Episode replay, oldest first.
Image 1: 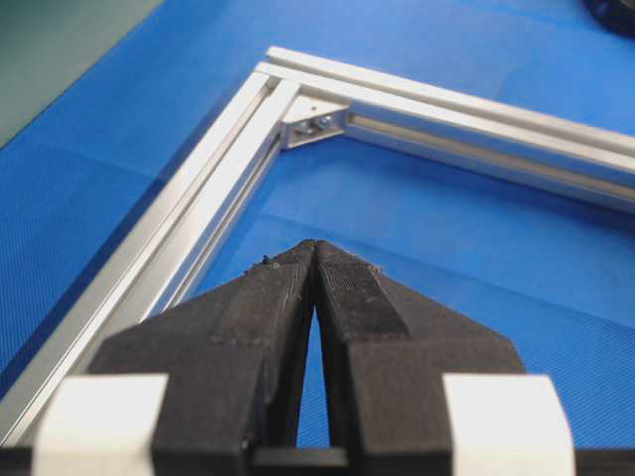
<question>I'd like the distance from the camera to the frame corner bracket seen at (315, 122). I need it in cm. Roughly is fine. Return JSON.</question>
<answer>{"answer_cm": 36}</answer>
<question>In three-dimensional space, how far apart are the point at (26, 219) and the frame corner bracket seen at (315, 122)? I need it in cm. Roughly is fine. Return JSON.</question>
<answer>{"answer_cm": 16}</answer>
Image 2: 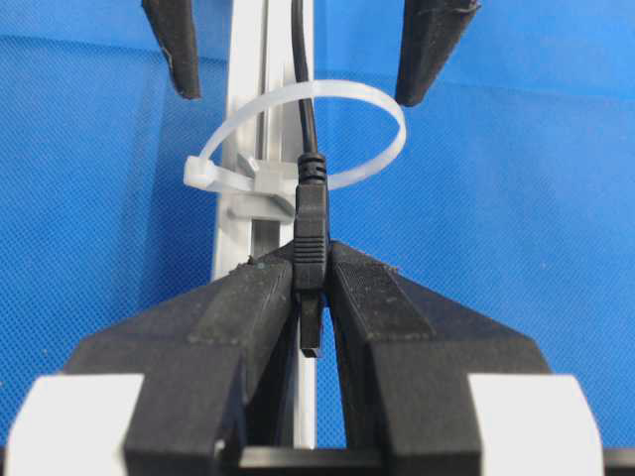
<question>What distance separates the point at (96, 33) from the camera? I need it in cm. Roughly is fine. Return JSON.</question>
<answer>{"answer_cm": 25}</answer>
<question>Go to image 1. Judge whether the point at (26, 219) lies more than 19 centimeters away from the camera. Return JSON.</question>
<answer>{"answer": true}</answer>
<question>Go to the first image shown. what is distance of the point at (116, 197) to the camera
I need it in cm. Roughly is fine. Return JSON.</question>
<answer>{"answer_cm": 33}</answer>
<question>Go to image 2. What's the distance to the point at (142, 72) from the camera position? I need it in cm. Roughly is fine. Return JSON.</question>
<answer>{"answer_cm": 24}</answer>
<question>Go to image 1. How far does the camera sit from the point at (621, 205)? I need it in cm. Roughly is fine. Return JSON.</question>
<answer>{"answer_cm": 34}</answer>
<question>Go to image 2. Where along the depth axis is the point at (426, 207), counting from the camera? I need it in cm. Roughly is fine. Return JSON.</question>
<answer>{"answer_cm": 23}</answer>
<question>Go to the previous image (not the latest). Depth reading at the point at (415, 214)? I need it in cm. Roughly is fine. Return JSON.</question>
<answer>{"answer_cm": 33}</answer>
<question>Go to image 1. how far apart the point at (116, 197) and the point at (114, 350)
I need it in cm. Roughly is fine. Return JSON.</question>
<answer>{"answer_cm": 27}</answer>
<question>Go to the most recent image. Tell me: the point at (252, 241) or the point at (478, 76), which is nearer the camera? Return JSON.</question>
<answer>{"answer": "point at (252, 241)"}</answer>
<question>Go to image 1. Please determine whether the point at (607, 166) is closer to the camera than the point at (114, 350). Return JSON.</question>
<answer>{"answer": false}</answer>
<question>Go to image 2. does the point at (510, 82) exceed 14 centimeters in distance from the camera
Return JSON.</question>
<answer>{"answer": true}</answer>
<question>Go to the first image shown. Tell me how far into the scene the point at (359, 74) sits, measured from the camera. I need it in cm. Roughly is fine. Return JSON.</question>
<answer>{"answer_cm": 38}</answer>
